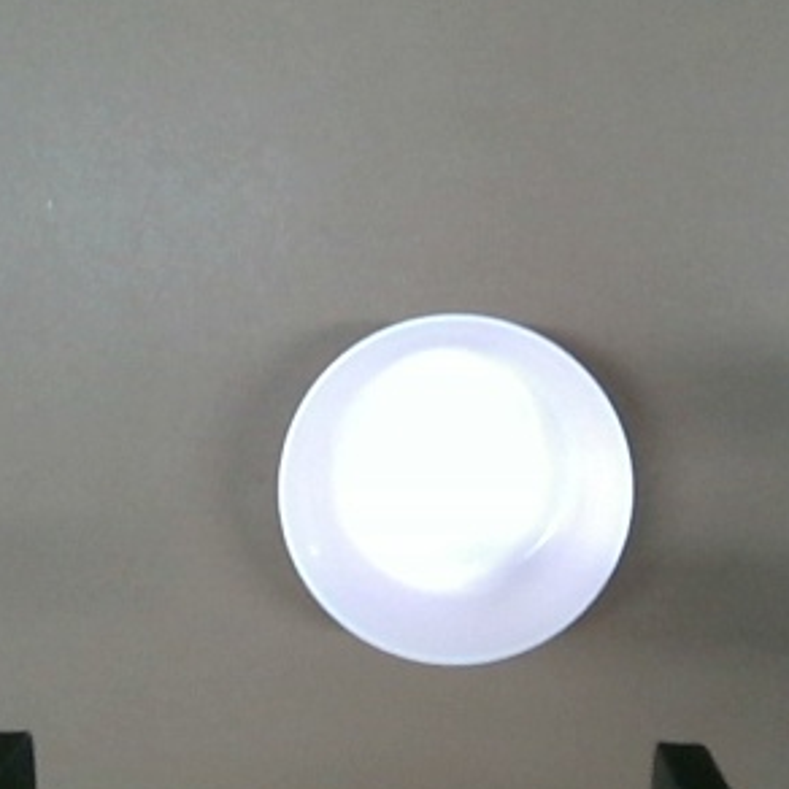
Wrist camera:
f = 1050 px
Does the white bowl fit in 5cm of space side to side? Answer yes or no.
no

